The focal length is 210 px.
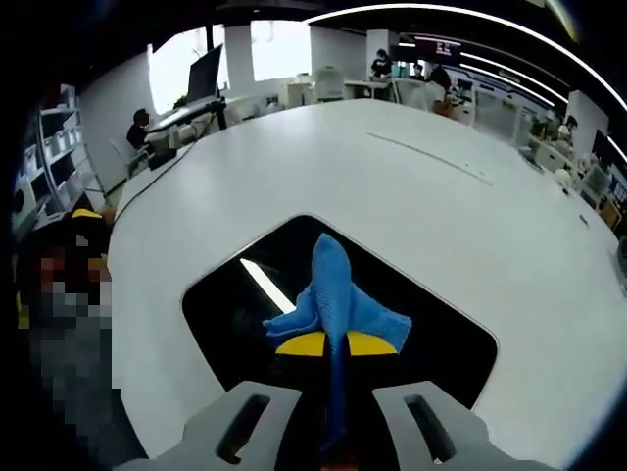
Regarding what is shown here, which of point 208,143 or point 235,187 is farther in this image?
point 208,143

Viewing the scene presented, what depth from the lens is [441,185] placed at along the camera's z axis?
26.5cm

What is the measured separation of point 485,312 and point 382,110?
2.659 feet

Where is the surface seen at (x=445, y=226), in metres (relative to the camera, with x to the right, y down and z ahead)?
(0.133, -0.016, 0.204)

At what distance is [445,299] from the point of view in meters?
0.140

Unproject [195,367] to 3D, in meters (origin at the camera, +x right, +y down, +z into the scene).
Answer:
(-0.097, 0.095, 0.109)

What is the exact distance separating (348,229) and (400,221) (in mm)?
58

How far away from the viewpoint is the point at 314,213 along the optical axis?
223mm

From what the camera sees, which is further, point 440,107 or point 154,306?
point 440,107

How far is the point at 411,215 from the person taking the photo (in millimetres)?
217

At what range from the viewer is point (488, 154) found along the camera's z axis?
16.29 inches

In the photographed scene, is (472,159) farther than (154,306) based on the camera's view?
Yes

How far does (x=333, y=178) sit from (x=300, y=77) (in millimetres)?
4481

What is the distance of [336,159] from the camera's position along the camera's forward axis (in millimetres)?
322

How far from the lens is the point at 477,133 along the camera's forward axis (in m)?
0.591

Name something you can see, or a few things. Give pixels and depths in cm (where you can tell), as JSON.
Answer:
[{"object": "blue cleaning cloth", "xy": [338, 299], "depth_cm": 11.0}, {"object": "large white table", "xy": [392, 177], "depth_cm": 27.9}, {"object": "dark rectangular mirror", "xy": [235, 294]}]

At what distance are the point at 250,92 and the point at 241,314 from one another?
17.179 ft

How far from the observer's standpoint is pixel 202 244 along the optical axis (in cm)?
19.6
